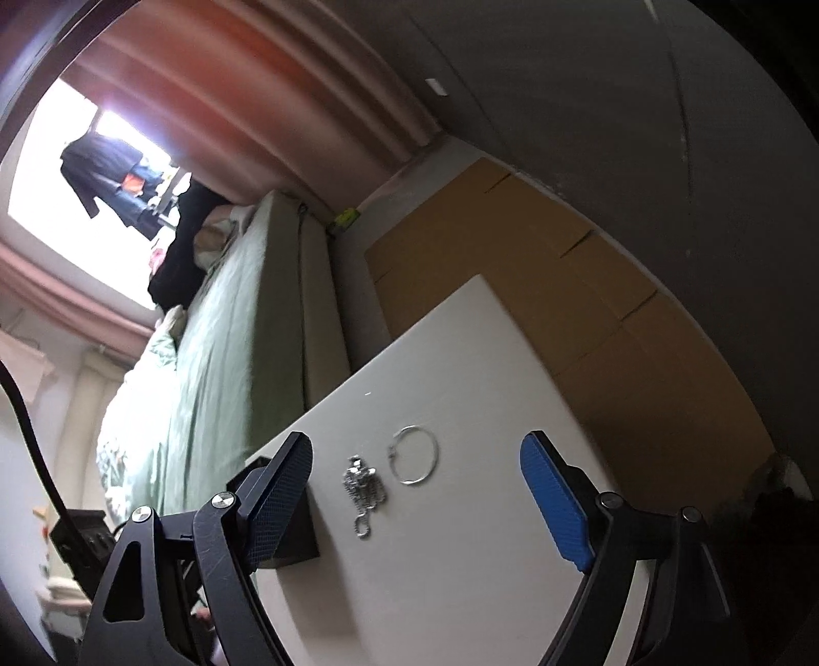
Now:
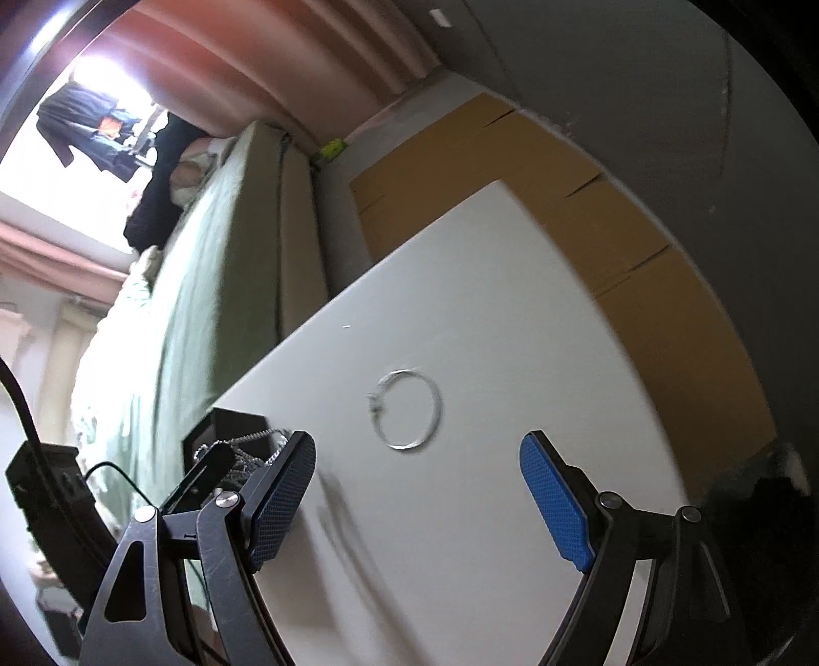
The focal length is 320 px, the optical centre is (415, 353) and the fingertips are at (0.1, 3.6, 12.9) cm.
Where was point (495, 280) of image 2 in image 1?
[480, 355]
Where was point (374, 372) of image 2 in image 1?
[390, 427]
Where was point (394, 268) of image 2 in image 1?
[406, 346]
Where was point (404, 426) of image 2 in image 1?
[411, 466]
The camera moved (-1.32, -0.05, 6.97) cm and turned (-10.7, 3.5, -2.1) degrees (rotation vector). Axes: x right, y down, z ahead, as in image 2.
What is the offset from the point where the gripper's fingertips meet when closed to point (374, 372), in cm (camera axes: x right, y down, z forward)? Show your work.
Same point in image 1: (390, 427)
Lens distortion: small
With the camera's turn undone = (390, 427) rotated by (10.7, -3.5, 2.1) degrees = (369, 365)
Parallax in y = 365 − 372 = -7 px, too small to triangulate
Estimated depth ≈ 22.1 cm
Right of the camera = (x − centre x) × depth ÷ focal length = (374 − 415) × 22.1 ÷ 320 = -2.8 cm
Down from the camera = (y − centre y) × depth ÷ focal length = (372 − 353) × 22.1 ÷ 320 = 1.3 cm
From the fingertips = (right, down, depth) − fingertips = (-2.8, 1.3, 22.1) − (0.1, 3.6, 12.9) = (-2.9, -2.3, 9.2) cm
Between the fingers? no
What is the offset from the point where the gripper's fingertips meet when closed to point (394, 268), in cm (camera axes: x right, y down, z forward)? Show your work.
Same point in image 1: (406, 346)
Lens distortion: too large to triangulate
Estimated depth ≈ 23.6 cm
Right of the camera = (x − centre x) × depth ÷ focal length = (394 − 415) × 23.6 ÷ 320 = -1.5 cm
Down from the camera = (y − centre y) × depth ÷ focal length = (268 − 353) × 23.6 ÷ 320 = -6.3 cm
From the fingertips = (right, down, depth) − fingertips = (-1.5, -6.3, 23.6) − (0.1, 3.6, 12.9) = (-1.6, -9.9, 10.7) cm
Between the fingers? no
